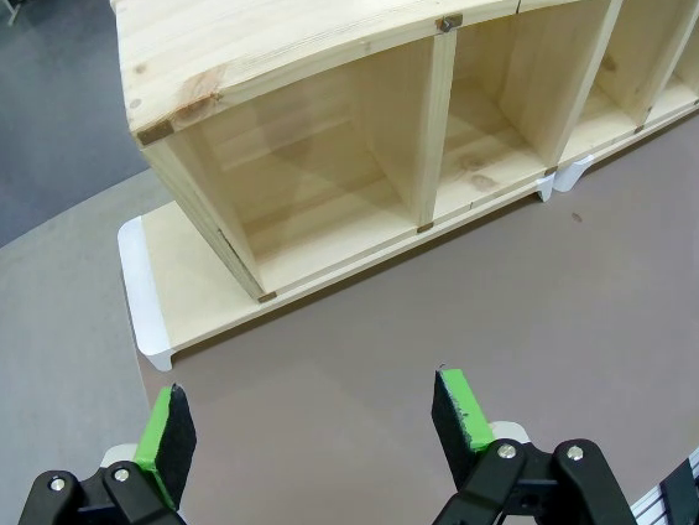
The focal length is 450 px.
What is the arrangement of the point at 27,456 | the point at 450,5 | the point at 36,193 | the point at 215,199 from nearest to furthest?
the point at 450,5, the point at 215,199, the point at 27,456, the point at 36,193

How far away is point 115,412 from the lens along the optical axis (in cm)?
106.4

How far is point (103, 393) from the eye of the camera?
3.573 ft

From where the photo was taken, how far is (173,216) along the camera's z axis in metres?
0.561

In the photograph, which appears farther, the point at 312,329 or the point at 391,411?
the point at 312,329

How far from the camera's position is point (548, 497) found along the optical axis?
0.311 feet

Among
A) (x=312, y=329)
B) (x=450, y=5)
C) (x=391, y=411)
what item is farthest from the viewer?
(x=312, y=329)

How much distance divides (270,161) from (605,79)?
1.645 ft

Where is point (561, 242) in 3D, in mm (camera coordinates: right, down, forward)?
(277, -26, 545)

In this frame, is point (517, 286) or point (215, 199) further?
point (517, 286)

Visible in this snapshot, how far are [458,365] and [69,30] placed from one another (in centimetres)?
261.7

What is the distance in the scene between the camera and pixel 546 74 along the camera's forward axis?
43.5 centimetres

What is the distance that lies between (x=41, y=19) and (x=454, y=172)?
2.960m

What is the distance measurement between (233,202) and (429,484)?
396mm

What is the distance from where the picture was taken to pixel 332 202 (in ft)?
1.710

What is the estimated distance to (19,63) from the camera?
186.6 centimetres

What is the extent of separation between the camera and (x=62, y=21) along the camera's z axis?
1.993 meters

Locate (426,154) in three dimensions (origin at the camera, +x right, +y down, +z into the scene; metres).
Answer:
(0.068, -0.095, 0.383)

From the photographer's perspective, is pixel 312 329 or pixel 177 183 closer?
pixel 177 183

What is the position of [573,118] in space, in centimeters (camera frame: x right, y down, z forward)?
(25.1, -15.9, 44.1)

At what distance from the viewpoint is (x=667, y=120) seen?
0.567 metres

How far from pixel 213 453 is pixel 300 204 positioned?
306mm

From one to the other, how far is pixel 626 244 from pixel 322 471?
485mm
